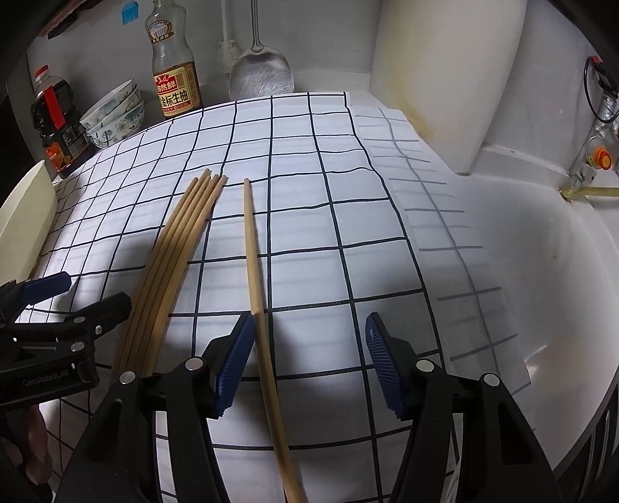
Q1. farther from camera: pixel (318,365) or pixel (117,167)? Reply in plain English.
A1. Depth comparison of pixel (318,365) and pixel (117,167): the farther is pixel (117,167).

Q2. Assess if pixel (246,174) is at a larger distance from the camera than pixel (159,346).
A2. yes

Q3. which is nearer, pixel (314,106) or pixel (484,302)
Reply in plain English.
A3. Of pixel (314,106) and pixel (484,302), the one in front from the camera's view is pixel (484,302).

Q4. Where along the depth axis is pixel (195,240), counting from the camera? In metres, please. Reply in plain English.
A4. Pixel (195,240) lies at roughly 0.160 metres from the camera.

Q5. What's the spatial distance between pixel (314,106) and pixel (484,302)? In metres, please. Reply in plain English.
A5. The distance separating pixel (314,106) and pixel (484,302) is roughly 0.278 metres.

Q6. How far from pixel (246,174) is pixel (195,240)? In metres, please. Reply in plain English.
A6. The straight-line distance between pixel (195,240) and pixel (246,174) is 0.080 metres.

